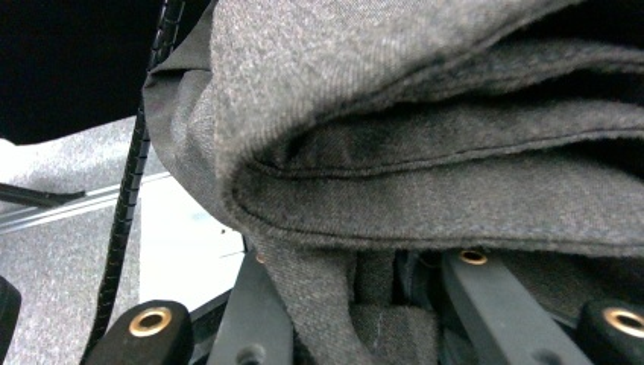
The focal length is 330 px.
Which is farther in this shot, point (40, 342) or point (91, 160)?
point (91, 160)

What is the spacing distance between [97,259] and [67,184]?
37.9 centimetres

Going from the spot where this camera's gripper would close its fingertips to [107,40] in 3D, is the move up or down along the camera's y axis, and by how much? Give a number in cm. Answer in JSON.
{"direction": "up", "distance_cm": 42.4}

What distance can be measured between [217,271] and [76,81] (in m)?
1.155

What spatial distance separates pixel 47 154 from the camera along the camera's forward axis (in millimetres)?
1265

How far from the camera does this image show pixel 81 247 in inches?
38.85

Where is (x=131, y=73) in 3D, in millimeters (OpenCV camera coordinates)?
(-619, -353, 1069)

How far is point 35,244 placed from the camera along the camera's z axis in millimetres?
1000

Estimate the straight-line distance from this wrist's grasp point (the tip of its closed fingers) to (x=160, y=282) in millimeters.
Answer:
159

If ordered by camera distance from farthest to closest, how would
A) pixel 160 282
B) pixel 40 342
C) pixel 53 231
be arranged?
pixel 53 231, pixel 40 342, pixel 160 282

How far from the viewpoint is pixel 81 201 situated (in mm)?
1103

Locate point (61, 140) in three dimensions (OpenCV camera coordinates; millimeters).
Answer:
(-1043, -166, 1314)

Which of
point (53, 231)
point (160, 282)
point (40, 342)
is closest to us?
point (160, 282)

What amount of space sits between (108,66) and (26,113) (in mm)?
341

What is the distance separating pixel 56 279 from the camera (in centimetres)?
92.3

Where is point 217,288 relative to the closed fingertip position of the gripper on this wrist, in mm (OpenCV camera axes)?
(-73, 59, 93)

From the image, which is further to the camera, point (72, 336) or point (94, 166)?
point (94, 166)

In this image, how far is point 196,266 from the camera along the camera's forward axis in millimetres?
215

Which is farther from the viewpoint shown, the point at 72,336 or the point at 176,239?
the point at 72,336

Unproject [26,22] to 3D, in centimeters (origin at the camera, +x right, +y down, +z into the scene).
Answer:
(-78.9, -42.8, 88.0)

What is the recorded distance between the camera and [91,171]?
3.907 feet

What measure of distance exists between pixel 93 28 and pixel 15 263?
720mm

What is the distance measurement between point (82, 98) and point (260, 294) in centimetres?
132.5

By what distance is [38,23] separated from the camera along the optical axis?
0.891 metres

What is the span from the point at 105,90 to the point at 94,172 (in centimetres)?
30.4

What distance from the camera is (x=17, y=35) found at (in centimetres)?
90.0
